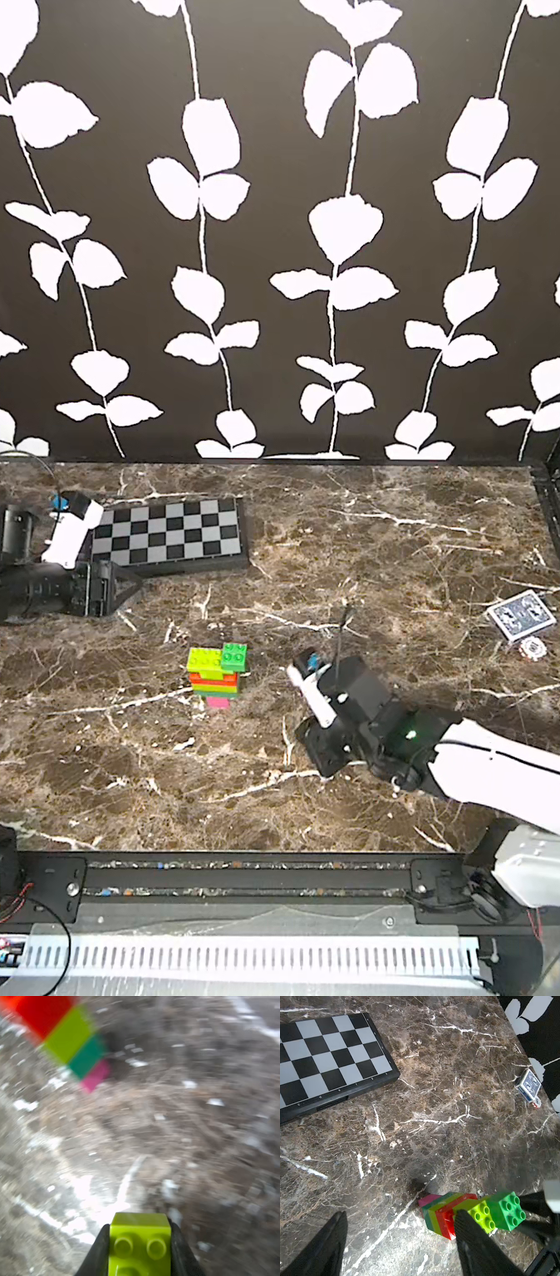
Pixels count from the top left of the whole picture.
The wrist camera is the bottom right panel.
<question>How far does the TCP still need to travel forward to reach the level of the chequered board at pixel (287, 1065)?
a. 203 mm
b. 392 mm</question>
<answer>a. 203 mm</answer>
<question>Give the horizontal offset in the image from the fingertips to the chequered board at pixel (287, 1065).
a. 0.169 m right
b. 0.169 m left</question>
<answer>b. 0.169 m left</answer>
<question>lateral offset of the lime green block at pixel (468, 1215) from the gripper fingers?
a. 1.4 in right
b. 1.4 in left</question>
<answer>a. 1.4 in right</answer>
